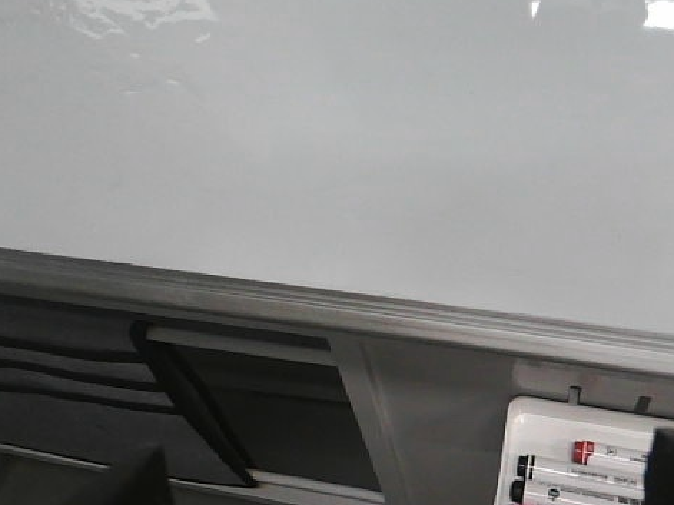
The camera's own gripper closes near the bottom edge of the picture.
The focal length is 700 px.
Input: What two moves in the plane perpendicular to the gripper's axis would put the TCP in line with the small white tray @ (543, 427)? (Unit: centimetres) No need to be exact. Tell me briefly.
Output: Move 8 centimeters to the right and 16 centimeters down.
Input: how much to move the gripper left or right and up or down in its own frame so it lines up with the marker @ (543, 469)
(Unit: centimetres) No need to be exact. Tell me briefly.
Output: Go 8 centimeters to the right and 17 centimeters down.
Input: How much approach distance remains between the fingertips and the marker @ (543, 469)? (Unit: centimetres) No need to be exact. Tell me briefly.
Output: Roughly 26 centimeters.
